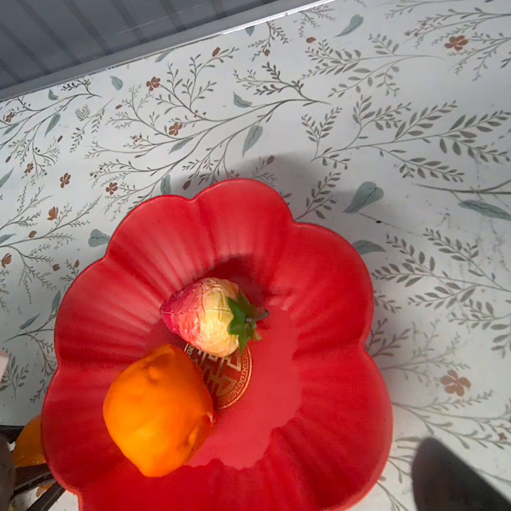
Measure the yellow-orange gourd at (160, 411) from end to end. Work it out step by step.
Physical size ≈ 6.5 cm
Edges: (129, 366), (191, 455)
Size in pixels = √((191 − 129)² + (455 − 366)²) = 108 px
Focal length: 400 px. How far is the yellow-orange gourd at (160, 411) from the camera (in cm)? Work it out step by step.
Depth = focal length × physical size ÷ size in pixels = 400 × 6.5 ÷ 108 = 24.1 cm
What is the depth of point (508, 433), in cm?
22.9
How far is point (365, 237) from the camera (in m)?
0.302
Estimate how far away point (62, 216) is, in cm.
44.8
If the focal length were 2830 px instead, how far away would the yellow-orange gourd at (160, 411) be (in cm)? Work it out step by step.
Depth = focal length × physical size ÷ size in pixels = 2830 × 6.5 ÷ 108 = 170.3 cm
